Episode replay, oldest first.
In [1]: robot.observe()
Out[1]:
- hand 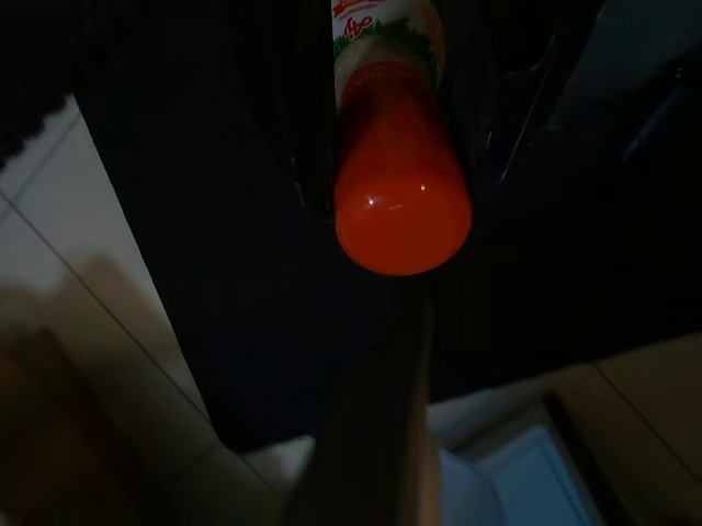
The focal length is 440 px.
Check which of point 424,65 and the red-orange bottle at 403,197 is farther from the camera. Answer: point 424,65
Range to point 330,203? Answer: around 8.5 centimetres
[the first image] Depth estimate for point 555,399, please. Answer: around 62.0 centimetres
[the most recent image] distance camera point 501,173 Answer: around 8.1 centimetres
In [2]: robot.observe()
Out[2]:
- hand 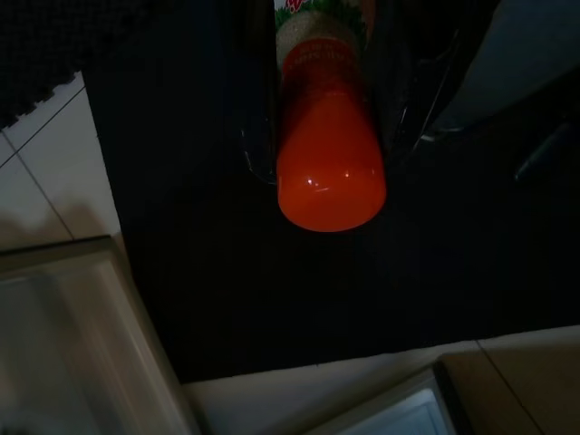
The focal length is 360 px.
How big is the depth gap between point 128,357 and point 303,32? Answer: around 52.9 centimetres
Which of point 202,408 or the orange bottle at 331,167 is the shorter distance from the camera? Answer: the orange bottle at 331,167
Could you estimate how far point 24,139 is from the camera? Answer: around 77.2 centimetres
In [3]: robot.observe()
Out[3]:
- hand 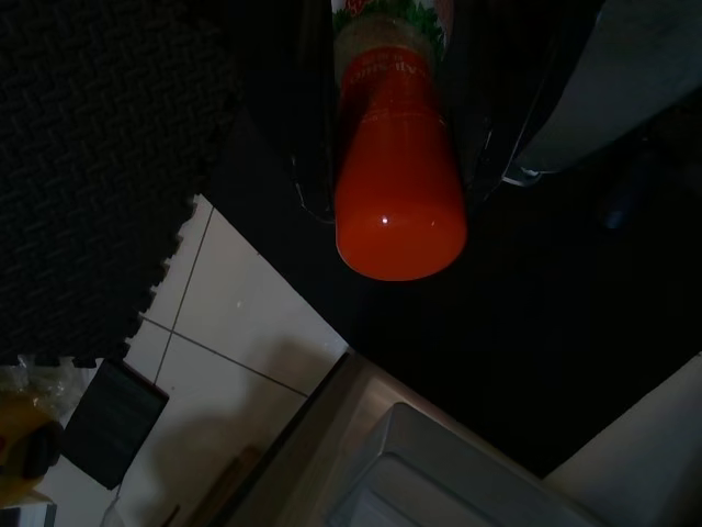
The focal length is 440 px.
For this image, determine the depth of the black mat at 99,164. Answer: around 58.2 centimetres
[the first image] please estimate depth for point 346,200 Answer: around 7.4 centimetres
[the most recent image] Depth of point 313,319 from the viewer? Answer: around 68.3 centimetres
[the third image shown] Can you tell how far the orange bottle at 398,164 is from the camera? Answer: around 7.0 centimetres
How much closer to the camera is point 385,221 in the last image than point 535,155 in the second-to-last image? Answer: 49.2 centimetres
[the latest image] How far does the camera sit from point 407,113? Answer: around 7.4 centimetres
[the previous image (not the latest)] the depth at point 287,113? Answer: around 8.1 centimetres
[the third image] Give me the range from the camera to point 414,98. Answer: around 7.6 centimetres
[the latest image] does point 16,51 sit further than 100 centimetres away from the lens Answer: no
